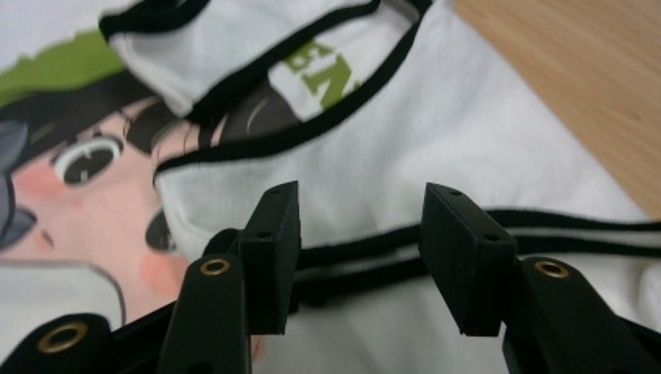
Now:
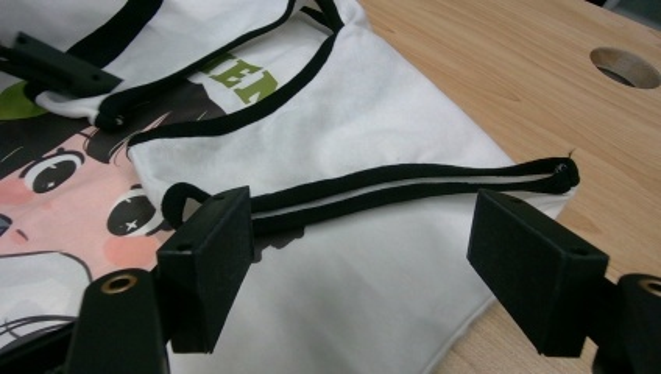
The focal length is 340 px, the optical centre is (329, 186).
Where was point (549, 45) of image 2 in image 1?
out of view
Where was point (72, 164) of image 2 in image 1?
[109, 154]
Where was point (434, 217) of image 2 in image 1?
hidden
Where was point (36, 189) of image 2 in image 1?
[67, 180]
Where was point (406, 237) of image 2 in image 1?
hidden
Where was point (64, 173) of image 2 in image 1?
[100, 164]
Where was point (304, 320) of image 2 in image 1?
out of view
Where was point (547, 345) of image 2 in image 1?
on the gripper
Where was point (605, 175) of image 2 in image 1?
out of view
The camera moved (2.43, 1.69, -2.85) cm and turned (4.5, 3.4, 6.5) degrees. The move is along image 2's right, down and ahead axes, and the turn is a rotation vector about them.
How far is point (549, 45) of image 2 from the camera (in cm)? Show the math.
Same point in image 1: out of view, so can't triangulate
Depth ~ 25.5 cm
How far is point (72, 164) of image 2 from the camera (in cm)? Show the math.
Same point in image 1: (109, 154)
Lens distortion: small
With the camera's turn undone = (109, 154) rotated by (-4.5, -3.4, -6.5) degrees = (79, 207)
Shift in y = 207 - 164 = 43 px
Pixels from centre = 207 - 186 = 21 px
Depth = (focal length * move down - pixels from centre * move ahead) / shift = (340 * 1.69 - 21 * (-2.85)) / 43 = (574.6 - (-59.85)) / 43 = 634.45 / 43 = 14.8 cm
